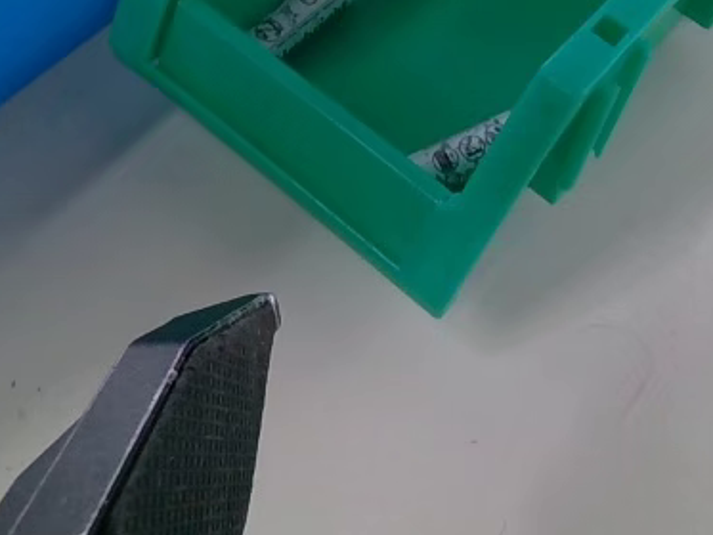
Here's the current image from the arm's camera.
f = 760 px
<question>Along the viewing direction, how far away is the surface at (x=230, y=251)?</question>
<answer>Roughly 0.218 m from the viewpoint.</answer>
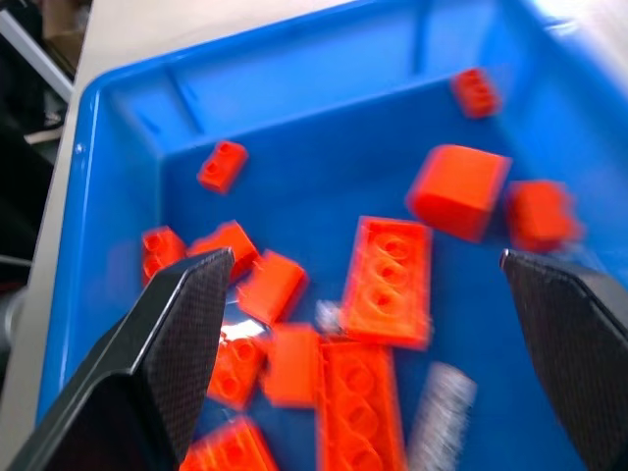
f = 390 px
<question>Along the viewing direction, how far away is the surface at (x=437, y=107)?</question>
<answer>Roughly 0.226 m from the viewpoint.</answer>
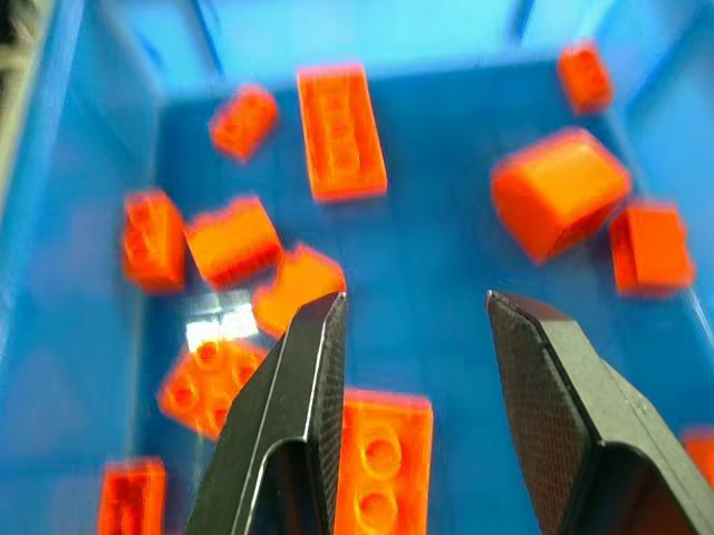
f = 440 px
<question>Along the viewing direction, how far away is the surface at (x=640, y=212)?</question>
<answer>Roughly 0.174 m from the viewpoint.</answer>
